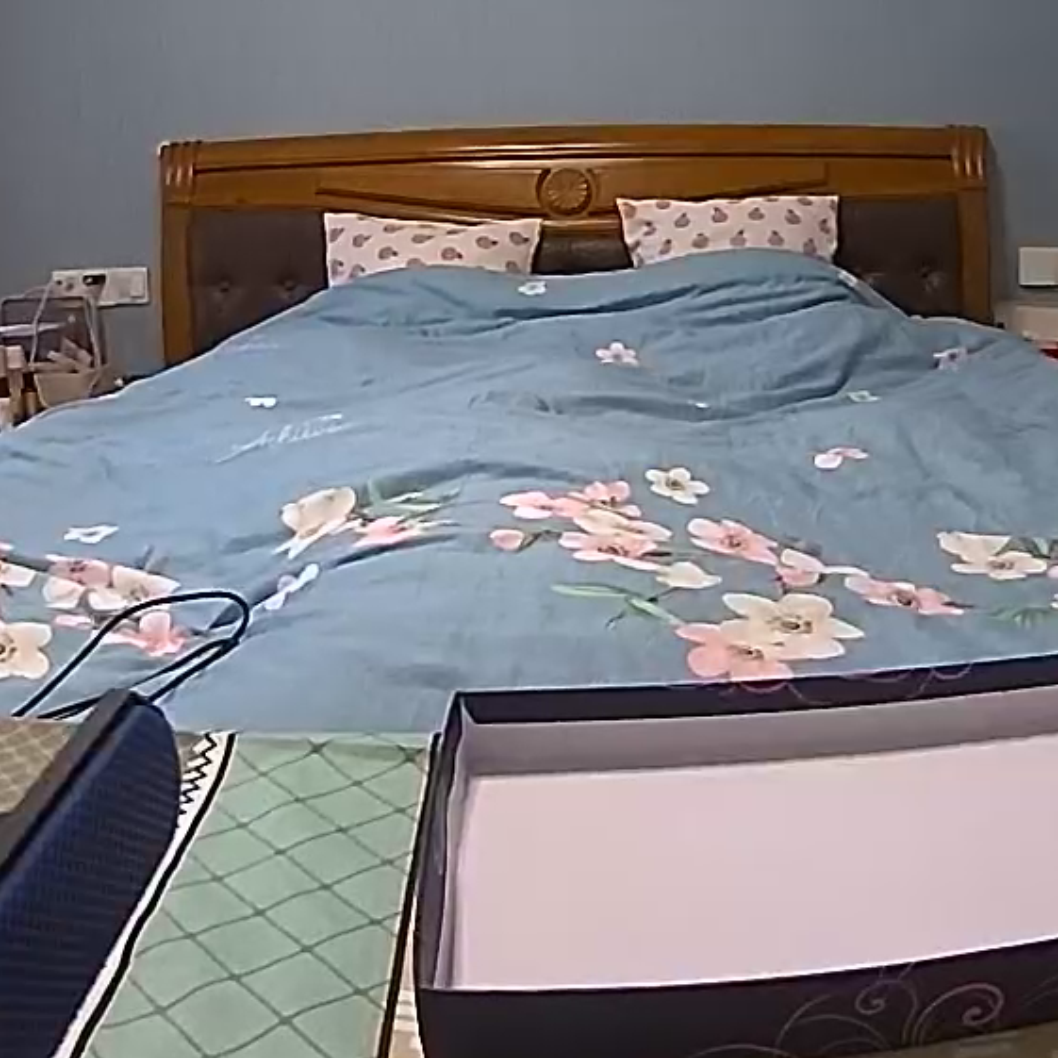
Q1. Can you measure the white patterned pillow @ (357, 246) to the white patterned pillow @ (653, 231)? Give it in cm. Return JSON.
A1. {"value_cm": 60.1}

